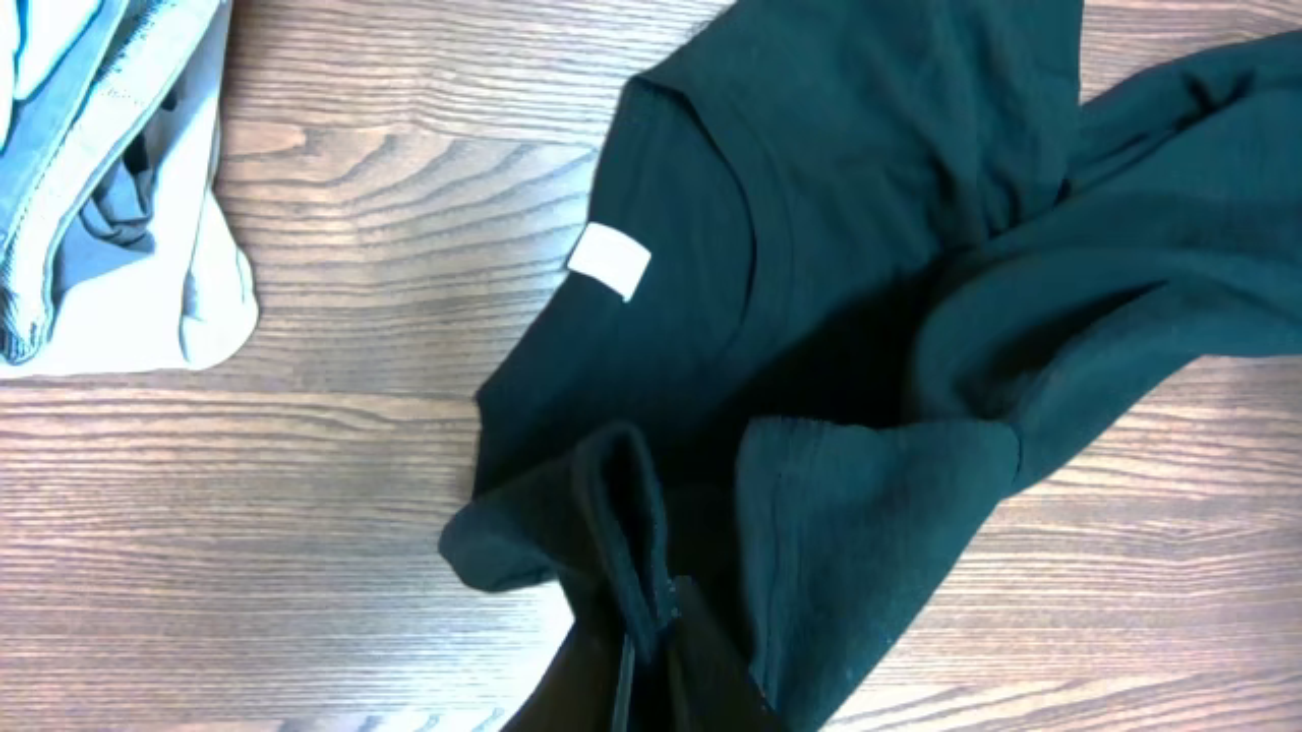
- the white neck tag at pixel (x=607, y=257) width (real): 1 inch
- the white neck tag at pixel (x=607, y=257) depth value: 13 inches
